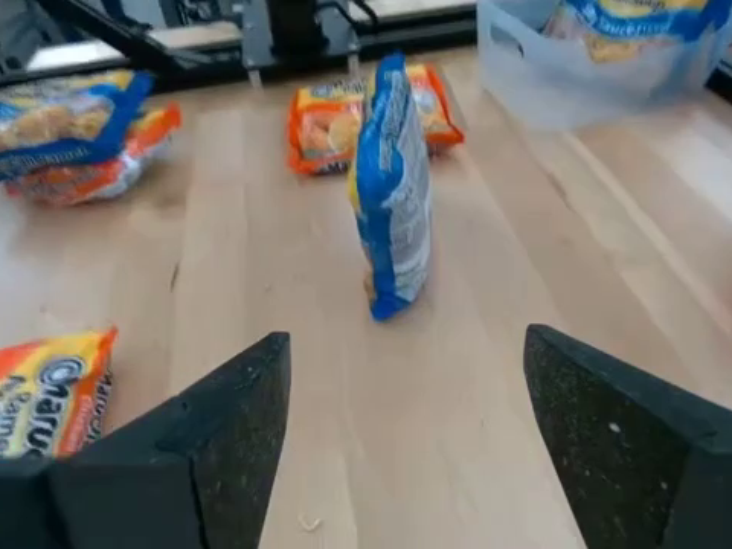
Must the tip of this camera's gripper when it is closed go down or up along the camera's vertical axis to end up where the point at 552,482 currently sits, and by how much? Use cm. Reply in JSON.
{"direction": "down", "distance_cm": 7.7}

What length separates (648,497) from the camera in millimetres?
68

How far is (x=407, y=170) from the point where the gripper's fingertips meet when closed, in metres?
0.170

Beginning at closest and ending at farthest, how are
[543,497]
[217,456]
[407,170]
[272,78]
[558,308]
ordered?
[217,456] < [543,497] < [407,170] < [558,308] < [272,78]

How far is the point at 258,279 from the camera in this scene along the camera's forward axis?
33.2 cm

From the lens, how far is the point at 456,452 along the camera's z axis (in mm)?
242

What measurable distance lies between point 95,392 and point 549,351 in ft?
0.799

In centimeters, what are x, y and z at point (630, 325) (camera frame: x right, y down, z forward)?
(15.2, 2.9, 28.7)

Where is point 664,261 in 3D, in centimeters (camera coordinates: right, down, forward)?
(19.0, -0.8, 31.9)

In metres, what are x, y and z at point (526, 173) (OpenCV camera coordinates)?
(0.126, -0.079, 0.391)

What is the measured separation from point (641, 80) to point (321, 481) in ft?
1.350

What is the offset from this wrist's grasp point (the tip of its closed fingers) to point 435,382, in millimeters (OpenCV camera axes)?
(29, 39, 161)

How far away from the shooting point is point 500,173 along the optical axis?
1.290 feet

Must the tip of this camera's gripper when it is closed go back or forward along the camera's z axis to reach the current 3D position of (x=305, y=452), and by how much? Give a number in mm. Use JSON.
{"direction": "forward", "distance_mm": 138}

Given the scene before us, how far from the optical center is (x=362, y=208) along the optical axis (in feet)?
0.822

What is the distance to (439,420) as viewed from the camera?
254 millimetres

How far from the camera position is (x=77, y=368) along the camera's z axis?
0.831 ft

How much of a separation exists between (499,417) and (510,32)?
12.89 inches

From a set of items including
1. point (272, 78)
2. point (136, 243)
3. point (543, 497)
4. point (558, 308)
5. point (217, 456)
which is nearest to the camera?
point (217, 456)

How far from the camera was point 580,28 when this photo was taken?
40.0cm

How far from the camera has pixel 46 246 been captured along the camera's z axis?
14.58 inches

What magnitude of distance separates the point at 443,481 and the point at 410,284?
0.356ft

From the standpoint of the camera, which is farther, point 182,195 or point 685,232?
point 182,195

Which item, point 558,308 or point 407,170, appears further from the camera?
point 558,308

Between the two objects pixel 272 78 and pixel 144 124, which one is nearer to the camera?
pixel 144 124

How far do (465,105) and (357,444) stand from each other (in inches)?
13.39

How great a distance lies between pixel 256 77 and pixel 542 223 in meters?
0.335
